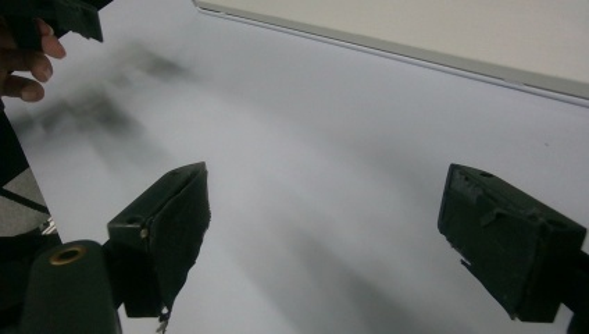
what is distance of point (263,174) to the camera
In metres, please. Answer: 0.19 m
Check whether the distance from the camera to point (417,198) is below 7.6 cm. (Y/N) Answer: N
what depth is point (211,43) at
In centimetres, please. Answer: 31 cm
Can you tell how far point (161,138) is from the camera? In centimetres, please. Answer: 25 cm
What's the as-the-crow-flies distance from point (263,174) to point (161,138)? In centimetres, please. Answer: 11 cm
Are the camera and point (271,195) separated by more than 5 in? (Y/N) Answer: Y
